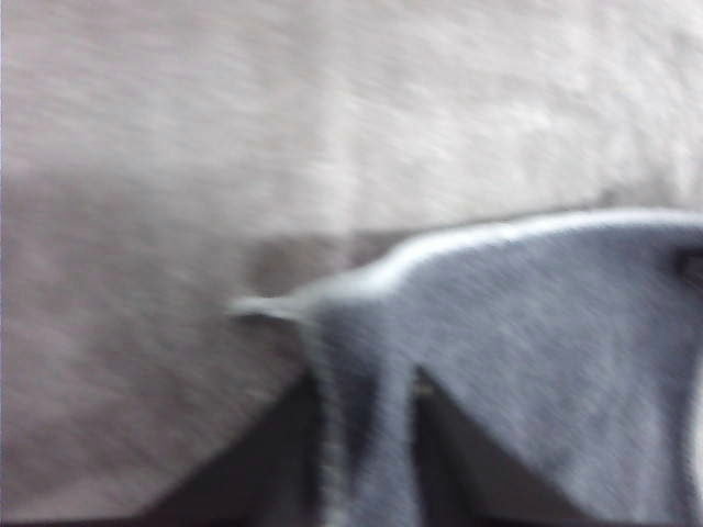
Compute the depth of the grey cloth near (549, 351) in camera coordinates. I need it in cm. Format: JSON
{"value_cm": 19.3}
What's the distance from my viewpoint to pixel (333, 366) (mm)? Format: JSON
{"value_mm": 122}
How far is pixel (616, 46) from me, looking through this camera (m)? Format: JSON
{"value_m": 0.232}
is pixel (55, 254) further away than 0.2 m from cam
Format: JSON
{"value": false}
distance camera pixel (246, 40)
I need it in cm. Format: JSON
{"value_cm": 11.9}
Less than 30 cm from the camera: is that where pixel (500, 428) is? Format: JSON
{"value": true}
